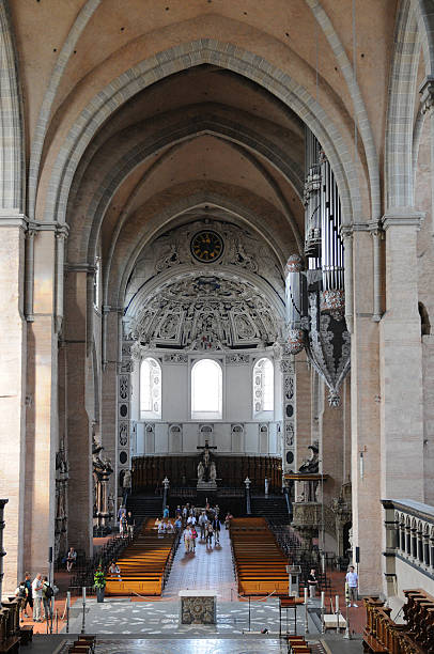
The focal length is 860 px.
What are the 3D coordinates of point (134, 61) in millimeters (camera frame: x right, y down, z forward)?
(-2413, -7736, 25016)

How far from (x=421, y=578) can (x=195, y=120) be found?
22.0 m

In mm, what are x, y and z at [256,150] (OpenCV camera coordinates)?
(1520, -6894, 33469)

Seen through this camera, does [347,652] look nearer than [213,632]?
Yes

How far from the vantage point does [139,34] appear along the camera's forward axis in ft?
81.0

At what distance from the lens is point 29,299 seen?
23625mm

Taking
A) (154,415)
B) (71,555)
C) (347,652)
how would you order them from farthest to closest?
(154,415) → (71,555) → (347,652)

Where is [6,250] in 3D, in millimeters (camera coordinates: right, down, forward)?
(-5655, -2058, 23125)

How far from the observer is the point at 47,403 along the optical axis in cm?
2355

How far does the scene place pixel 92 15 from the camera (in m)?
22.7

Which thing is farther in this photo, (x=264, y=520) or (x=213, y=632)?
(x=264, y=520)

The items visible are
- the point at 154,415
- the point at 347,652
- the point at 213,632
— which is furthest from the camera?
the point at 154,415

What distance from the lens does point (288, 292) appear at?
2745 cm

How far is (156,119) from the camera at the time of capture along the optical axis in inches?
1303

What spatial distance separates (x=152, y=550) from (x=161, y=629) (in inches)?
458

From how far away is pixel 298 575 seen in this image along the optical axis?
23.9 metres

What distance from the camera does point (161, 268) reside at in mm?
44500

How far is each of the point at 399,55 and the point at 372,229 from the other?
14.7 ft

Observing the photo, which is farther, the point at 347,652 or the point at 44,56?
the point at 44,56

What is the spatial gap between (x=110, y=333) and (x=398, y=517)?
23393 mm

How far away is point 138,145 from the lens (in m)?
32.8

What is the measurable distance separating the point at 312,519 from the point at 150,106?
16252 mm

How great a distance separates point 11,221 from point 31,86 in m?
3.71
